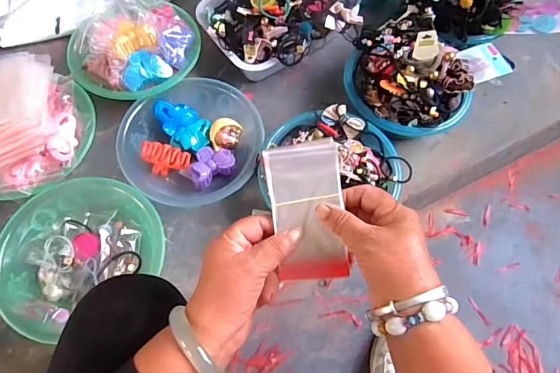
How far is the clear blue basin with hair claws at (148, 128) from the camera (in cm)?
70.5
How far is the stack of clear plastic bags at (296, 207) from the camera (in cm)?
35.3
